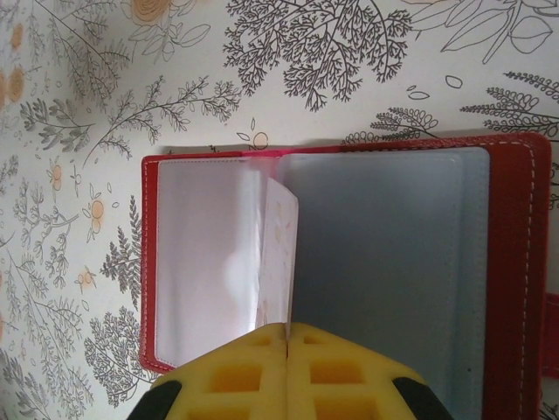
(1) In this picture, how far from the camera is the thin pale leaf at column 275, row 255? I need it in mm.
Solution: 124mm from the camera.
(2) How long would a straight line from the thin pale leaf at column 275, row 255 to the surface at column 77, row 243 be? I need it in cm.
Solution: Somewhere around 16.0cm.
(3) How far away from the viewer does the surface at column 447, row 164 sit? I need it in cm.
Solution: Estimated at 9.8cm.
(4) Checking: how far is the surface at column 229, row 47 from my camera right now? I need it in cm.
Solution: Roughly 15.0cm.
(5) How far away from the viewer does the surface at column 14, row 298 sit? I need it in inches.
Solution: That's 10.6in.
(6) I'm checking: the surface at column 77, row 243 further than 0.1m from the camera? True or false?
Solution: True.
